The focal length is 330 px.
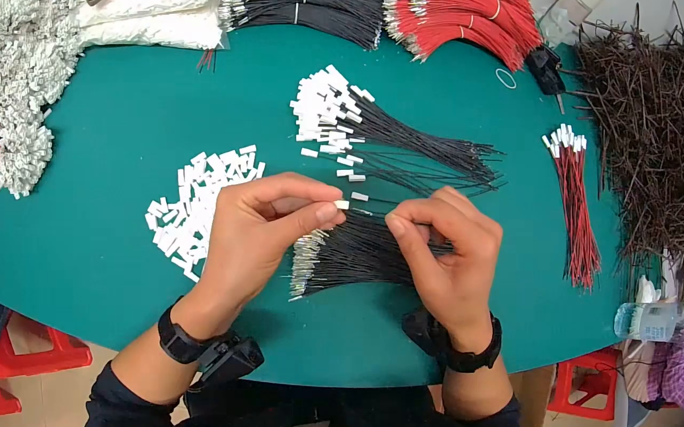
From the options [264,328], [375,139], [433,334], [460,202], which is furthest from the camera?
[375,139]

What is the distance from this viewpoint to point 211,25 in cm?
36.2

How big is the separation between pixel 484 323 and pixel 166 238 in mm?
338

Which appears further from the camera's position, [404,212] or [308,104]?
[308,104]

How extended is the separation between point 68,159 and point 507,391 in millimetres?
638

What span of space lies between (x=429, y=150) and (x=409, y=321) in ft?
0.677

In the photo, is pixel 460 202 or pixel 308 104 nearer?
pixel 460 202

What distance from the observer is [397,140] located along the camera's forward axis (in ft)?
1.289

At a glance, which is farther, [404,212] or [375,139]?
[375,139]

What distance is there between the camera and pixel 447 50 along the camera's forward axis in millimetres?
448

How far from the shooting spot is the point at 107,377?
0.800 feet

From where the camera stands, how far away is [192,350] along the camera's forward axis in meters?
0.244

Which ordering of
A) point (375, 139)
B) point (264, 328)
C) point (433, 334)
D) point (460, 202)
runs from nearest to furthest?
1. point (460, 202)
2. point (433, 334)
3. point (264, 328)
4. point (375, 139)

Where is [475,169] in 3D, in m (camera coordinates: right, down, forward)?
(0.180, -0.054, 0.410)

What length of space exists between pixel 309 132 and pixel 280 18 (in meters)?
0.184

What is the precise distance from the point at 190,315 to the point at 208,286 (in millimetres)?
32

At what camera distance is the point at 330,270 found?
342 millimetres

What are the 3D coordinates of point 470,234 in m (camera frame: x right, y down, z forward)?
(0.090, 0.016, 0.216)

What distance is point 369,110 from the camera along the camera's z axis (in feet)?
1.275

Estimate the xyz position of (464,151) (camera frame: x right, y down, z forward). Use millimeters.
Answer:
(164, -78, 407)

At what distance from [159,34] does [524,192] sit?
559 millimetres

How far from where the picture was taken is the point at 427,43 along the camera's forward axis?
417 millimetres

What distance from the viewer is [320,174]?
380mm
